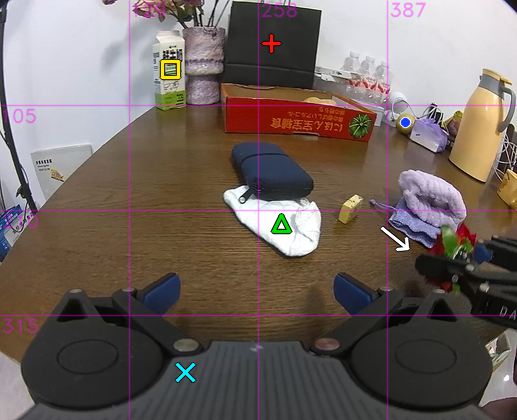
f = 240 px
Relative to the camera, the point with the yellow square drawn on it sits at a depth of 53 cm.
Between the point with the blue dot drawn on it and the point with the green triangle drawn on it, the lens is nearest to the point with the green triangle drawn on it.
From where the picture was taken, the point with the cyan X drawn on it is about 5 cm away.
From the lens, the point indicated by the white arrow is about 22 cm away.
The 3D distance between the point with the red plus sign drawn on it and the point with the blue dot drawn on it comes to 47 cm.
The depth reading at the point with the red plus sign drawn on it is 54 cm.
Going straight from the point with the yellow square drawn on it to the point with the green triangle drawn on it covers 56 cm.
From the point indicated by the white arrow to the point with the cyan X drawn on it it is 25 cm.
